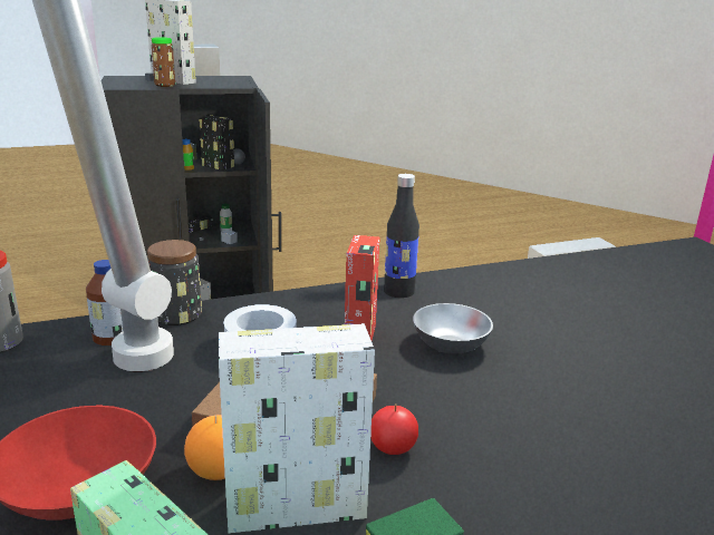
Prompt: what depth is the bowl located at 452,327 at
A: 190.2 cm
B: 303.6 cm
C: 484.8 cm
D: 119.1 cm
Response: D

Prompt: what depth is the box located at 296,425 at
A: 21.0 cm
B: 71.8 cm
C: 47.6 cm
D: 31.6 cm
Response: B

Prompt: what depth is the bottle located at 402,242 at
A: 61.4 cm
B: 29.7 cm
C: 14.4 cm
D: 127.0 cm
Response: D

